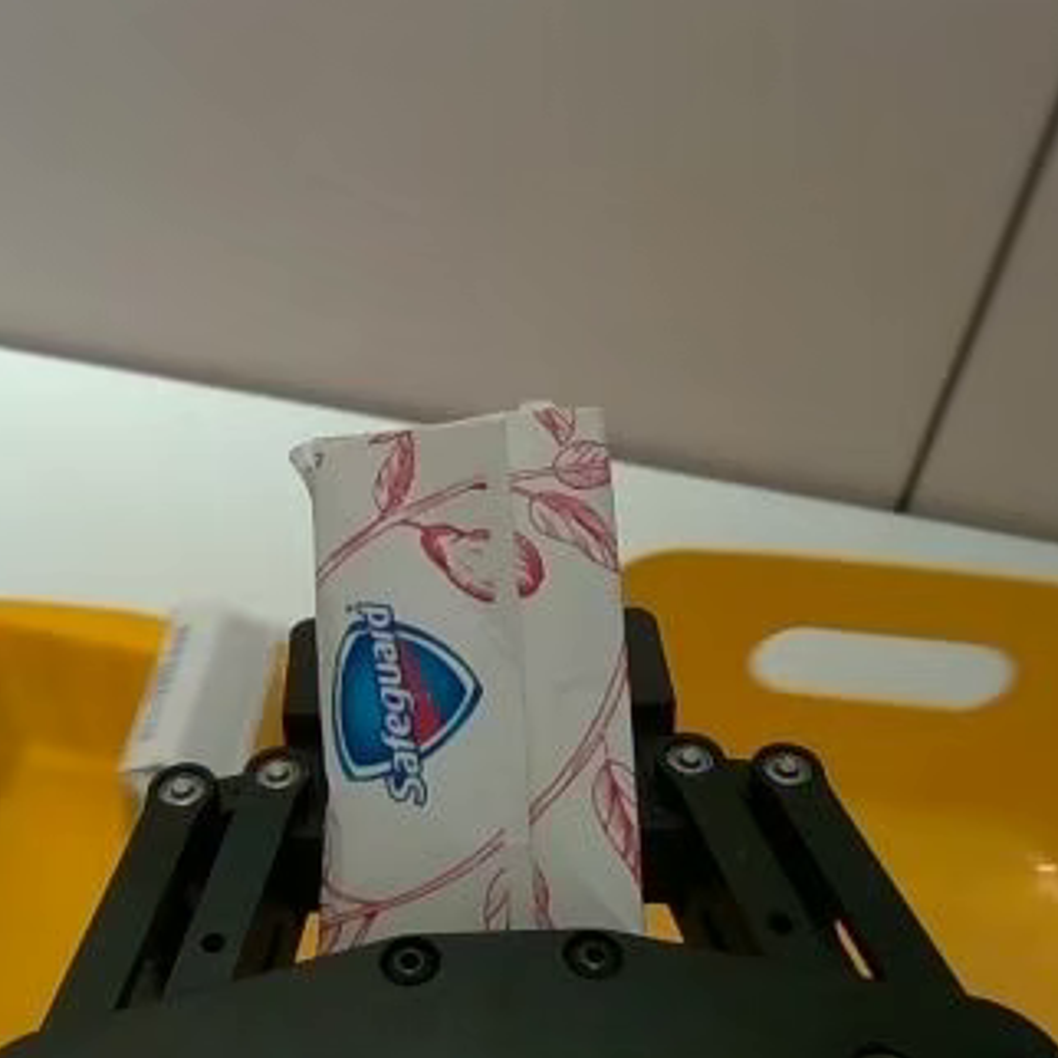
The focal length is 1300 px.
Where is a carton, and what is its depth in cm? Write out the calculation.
Pixel: (455, 639)
Edge pixels: (319, 684), (621, 664)
Apparent size = sqrt((621 - 319)**2 + (684 - 664)**2) = 303 px
Actual size ~ 3.6 cm
Distance = focal length * actual size / apparent size = 1300 * 3.6 / 303 = 15.4 cm
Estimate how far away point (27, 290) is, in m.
0.618
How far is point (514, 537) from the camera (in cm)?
15.0
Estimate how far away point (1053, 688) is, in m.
0.413
